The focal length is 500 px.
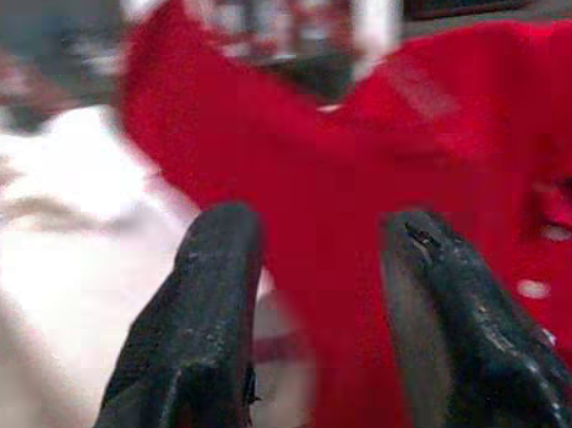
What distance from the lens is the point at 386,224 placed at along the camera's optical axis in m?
0.090

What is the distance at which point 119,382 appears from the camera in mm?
62

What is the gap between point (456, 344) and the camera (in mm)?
65

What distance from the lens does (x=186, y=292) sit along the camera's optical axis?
0.224 ft

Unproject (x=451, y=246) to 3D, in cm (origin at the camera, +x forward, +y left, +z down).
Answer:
(7.6, -2.5, 0.5)

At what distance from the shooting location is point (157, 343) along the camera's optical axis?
2.47 inches

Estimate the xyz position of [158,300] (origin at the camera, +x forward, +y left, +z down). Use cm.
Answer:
(6.9, 1.8, 1.2)

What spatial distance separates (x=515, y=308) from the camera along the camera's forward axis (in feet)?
0.215

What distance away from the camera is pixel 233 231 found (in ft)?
0.268

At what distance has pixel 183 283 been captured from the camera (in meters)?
0.070

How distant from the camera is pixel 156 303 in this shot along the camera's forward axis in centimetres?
6.8

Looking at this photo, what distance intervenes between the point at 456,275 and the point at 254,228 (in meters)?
0.034

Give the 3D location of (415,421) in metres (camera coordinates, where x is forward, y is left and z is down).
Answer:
(0.075, -0.019, 0.031)
